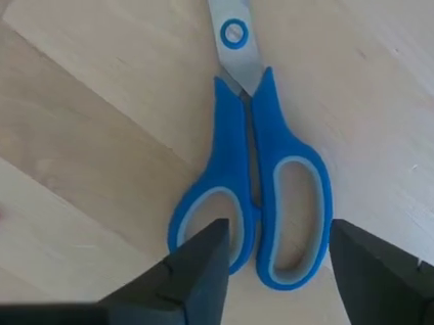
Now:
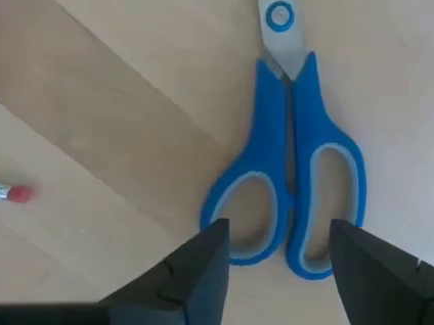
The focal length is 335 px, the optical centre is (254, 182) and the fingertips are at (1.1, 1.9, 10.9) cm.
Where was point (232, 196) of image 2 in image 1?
[199, 210]
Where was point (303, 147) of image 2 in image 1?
[266, 161]
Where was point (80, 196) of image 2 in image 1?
[46, 219]
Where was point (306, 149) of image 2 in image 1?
[269, 163]
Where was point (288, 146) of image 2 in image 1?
[251, 161]
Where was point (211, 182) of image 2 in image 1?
[177, 199]
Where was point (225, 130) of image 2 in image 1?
[188, 147]
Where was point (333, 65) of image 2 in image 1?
[291, 79]
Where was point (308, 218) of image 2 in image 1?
[275, 231]
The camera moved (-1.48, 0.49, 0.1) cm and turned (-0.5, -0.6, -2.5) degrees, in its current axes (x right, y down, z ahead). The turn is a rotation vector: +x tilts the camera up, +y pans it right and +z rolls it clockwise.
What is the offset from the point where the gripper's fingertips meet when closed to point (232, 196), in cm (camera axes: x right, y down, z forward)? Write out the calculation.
Match in image 1: (199, 210)
Lens distortion: small
Corrected for the turn = (199, 210) rotated by (0.5, 0.6, 2.5) degrees = (202, 205)
Disparity in x = 202 - 232 = -30 px
Pixels from centre = 202 - 254 = -52 px
Depth = (focal length · move right - pixels from centre · move ahead) / disparity = (335 · (-1.48) - (-52) · 0.1) / (-30) = (-495.8 - (-5.2)) / (-30) = -490.6 / (-30) = 16.4 cm
Right of the camera = (x - centre x) · depth / focal length = (232 - 254) · 16.4 / 335 = -1.1 cm
Down from the camera = (y - centre y) · depth / focal length = (196 - 182) · 16.4 / 335 = 0.7 cm
From the fingertips = (right, down, depth) - fingertips = (-1.1, 0.7, 16.4) - (1.1, 1.9, 10.9) = (-2.2, -1.2, 5.5) cm
Between the fingers? no
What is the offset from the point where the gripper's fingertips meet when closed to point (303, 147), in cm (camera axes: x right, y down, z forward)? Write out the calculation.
Match in image 1: (266, 161)
Lens distortion: small
Corrected for the turn = (266, 161) rotated by (0.5, 0.6, 2.5) degrees = (270, 159)
Disparity in x = 270 - 303 = -33 px
Pixels from centre = 270 - 254 = 16 px
Depth = (focal length · move right - pixels from centre · move ahead) / disparity = (335 · (-1.48) - 16 · 0.1) / (-33) = (-495.8 - 1.6) / (-33) = -497.4 / (-33) = 15.1 cm
Right of the camera = (x - centre x) · depth / focal length = (303 - 254) · 15.1 / 335 = 2.2 cm
Down from the camera = (y - centre y) · depth / focal length = (147 - 182) · 15.1 / 335 = -1.6 cm
From the fingertips = (right, down, depth) - fingertips = (2.2, -1.6, 15.1) - (1.1, 1.9, 10.9) = (1.1, -3.5, 4.2) cm
Between the fingers? no
